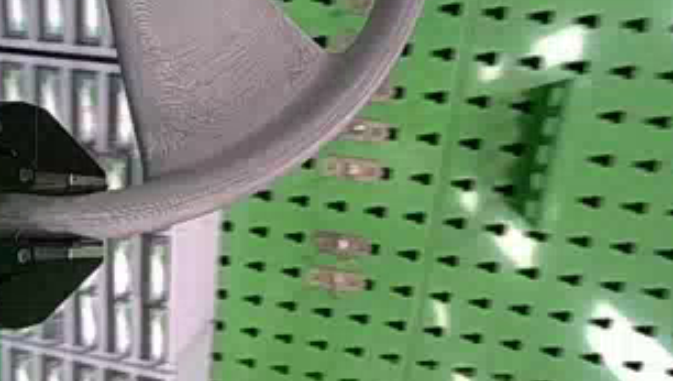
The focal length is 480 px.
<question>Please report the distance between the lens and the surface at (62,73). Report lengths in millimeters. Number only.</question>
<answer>463</answer>
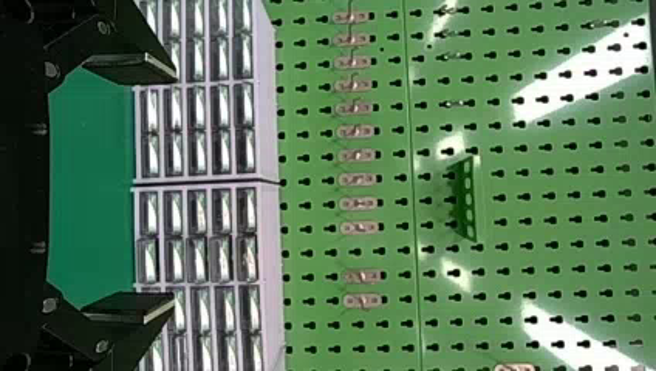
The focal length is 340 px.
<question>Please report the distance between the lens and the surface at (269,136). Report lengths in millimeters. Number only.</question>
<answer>636</answer>
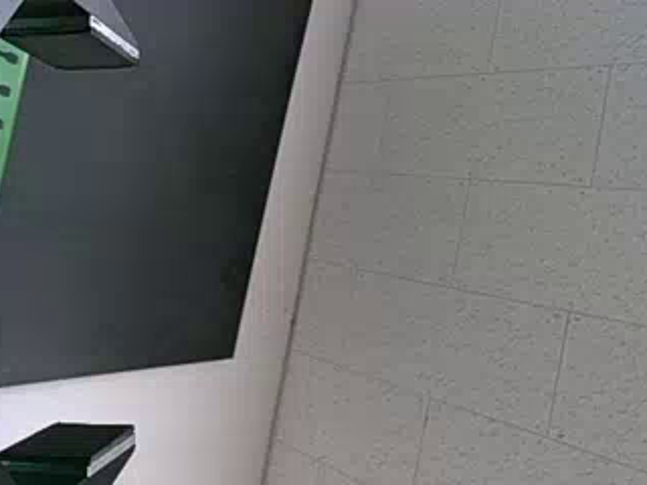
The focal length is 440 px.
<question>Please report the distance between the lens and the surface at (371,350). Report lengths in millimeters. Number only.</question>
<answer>1248</answer>
